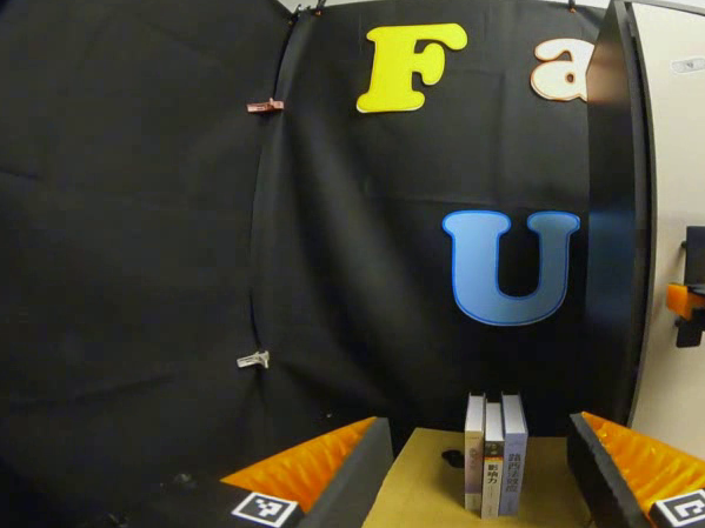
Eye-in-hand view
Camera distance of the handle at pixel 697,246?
Estimated at 256 mm.

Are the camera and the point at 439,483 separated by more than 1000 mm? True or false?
false

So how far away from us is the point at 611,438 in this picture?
I'd say 101 mm.

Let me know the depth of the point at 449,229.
It's roughly 848 mm from the lens.

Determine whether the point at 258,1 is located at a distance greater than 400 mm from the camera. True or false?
true

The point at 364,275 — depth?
It's about 922 mm away.

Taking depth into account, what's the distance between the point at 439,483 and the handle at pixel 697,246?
Just about 729 mm.

